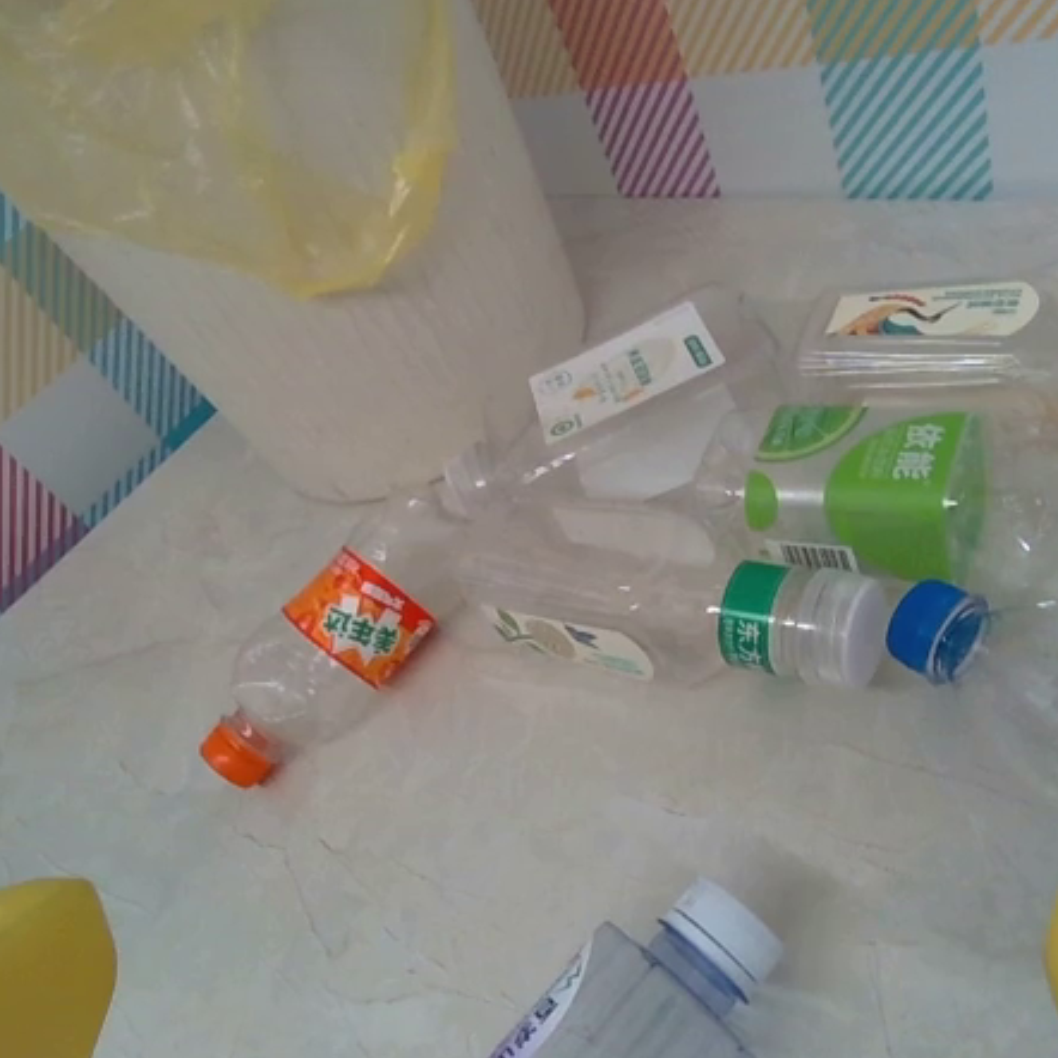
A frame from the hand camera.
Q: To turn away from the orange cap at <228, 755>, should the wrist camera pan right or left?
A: Right.
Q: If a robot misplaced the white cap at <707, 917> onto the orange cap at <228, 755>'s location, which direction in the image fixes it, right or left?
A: Right.
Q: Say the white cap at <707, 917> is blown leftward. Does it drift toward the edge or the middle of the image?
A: The middle.
